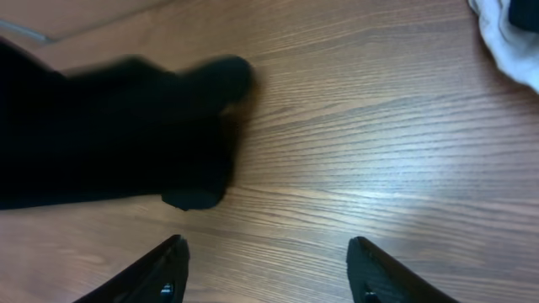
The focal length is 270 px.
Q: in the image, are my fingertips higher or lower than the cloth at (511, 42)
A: lower
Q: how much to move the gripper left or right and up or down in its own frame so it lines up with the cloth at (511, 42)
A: right by 233 millimeters, then up by 57 millimeters
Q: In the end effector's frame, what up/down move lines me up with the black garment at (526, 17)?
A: up by 78 millimeters
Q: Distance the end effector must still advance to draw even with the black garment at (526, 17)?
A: 192 millimeters
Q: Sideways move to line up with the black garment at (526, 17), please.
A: right by 223 millimeters
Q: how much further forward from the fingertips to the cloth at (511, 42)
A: 209 millimeters
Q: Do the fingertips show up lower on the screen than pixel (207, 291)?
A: no
